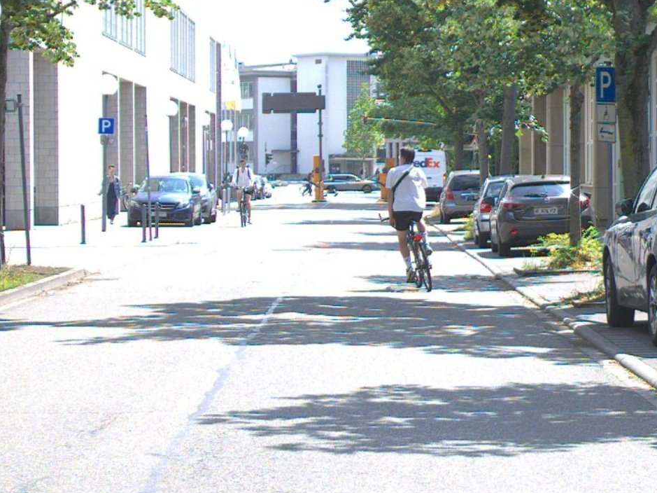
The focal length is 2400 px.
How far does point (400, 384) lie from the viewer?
56.0 ft

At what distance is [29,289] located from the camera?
98.5ft

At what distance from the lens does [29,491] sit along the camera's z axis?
11.3m

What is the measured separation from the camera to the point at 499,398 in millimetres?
15960

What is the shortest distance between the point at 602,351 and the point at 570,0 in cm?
1043

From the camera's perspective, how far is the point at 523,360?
1923 centimetres

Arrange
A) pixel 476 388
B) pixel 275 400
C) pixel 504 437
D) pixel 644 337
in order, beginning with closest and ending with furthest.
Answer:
pixel 504 437, pixel 275 400, pixel 476 388, pixel 644 337

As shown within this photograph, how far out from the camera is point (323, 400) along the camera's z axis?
15.8m

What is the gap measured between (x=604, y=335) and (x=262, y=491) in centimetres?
1126

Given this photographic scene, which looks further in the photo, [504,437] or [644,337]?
[644,337]

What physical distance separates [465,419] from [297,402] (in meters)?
1.41

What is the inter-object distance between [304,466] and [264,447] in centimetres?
90

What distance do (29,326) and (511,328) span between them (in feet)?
16.1

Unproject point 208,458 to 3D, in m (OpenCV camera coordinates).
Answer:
(-0.62, 1.10, 12.60)

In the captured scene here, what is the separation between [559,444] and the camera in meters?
13.3

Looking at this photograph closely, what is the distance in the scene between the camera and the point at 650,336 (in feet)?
71.1

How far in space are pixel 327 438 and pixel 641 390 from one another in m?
3.74

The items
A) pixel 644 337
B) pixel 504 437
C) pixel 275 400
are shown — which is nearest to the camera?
pixel 504 437

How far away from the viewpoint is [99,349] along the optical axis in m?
20.9

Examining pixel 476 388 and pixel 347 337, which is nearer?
pixel 476 388

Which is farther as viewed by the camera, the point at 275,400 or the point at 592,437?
the point at 275,400

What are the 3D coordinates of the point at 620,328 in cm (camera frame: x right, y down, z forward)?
(277, 78, 2273)

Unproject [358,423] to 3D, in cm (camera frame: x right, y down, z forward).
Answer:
(18, 104, 1429)
